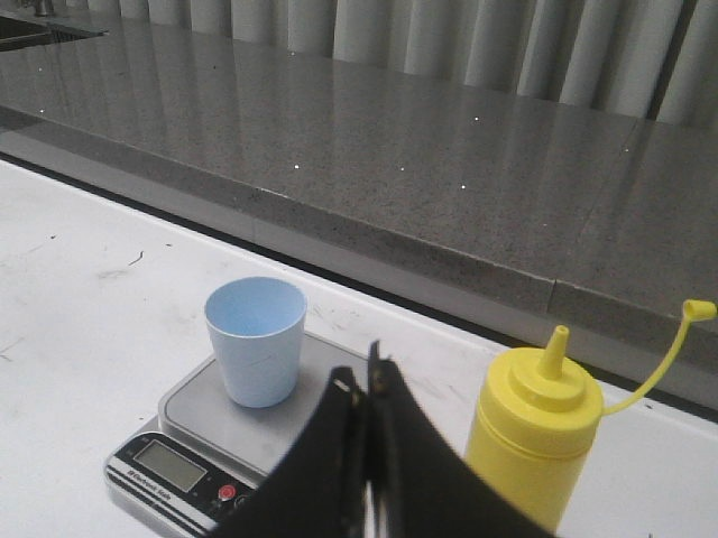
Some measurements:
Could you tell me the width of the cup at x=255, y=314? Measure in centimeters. Roughly 6.3 cm
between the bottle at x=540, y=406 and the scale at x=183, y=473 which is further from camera The scale
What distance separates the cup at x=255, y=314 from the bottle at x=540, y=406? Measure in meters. Roughly 0.235 m
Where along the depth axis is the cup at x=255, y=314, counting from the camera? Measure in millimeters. Roughly 436 mm
